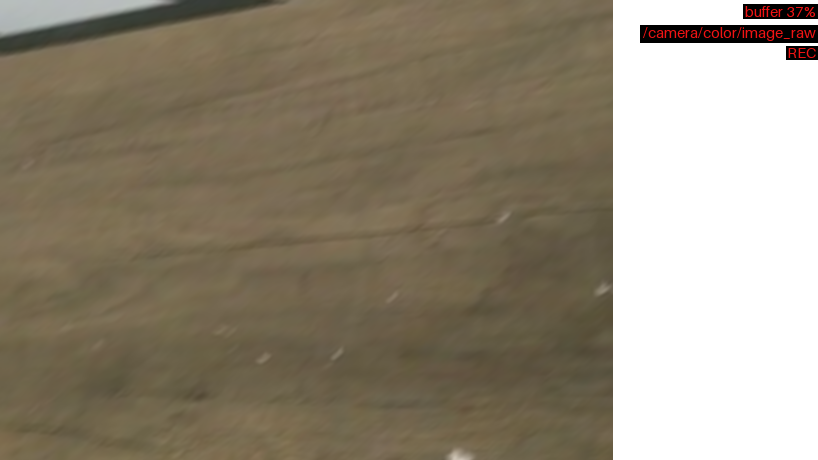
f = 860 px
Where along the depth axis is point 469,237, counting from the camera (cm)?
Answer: roughly 36.4 centimetres
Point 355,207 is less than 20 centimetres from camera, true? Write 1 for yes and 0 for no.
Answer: 0
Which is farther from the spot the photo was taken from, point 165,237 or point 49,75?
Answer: point 49,75
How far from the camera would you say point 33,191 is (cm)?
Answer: roughly 48.0 centimetres
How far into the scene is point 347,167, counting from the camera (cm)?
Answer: roughly 41.0 centimetres
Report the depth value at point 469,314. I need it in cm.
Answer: roughly 34.4 centimetres
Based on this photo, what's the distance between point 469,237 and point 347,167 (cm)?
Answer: roughly 7.6 centimetres
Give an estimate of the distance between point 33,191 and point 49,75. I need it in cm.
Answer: roughly 9.7 centimetres
